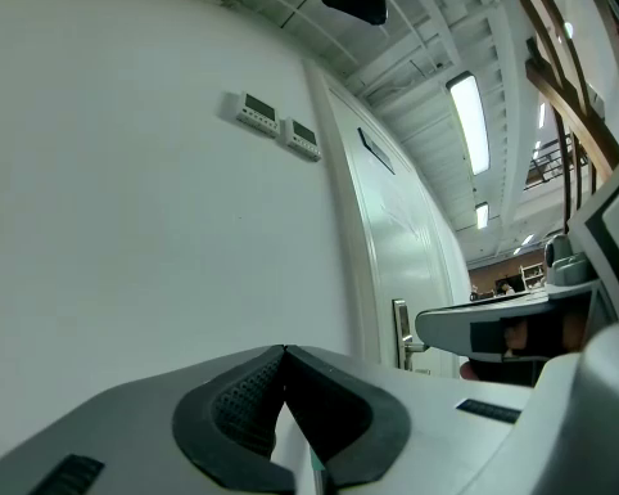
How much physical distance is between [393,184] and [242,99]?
2.491 ft

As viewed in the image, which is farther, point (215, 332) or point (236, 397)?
point (215, 332)

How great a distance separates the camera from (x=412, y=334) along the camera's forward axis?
55.1 cm

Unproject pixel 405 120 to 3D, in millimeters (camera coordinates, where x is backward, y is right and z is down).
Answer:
(-1631, 952, -1222)

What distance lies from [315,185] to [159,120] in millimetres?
288

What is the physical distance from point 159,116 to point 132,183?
0.385 ft

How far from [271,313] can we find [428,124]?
2308 millimetres

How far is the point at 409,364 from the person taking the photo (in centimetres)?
44.7

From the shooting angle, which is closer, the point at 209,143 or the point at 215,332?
the point at 215,332

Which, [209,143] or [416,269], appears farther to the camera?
[416,269]

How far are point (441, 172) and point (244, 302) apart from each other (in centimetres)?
303.5

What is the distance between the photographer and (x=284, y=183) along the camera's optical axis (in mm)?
317

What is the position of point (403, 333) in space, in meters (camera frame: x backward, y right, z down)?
(-0.468, 0.253, 0.223)

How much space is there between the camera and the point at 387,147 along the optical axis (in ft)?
3.525

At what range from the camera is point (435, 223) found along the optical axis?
5.074 ft

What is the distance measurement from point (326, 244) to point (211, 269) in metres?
0.210

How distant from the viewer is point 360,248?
0.392 metres

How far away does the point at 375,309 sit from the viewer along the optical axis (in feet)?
1.140

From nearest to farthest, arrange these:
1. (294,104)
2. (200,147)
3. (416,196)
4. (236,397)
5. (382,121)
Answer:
1. (236,397)
2. (200,147)
3. (294,104)
4. (416,196)
5. (382,121)

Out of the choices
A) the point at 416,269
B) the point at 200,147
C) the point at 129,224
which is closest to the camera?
the point at 129,224

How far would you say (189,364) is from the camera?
0.142m

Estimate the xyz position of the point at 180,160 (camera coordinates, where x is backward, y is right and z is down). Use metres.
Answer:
(-0.195, -0.155, -0.110)

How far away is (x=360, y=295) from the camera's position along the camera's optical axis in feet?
1.209
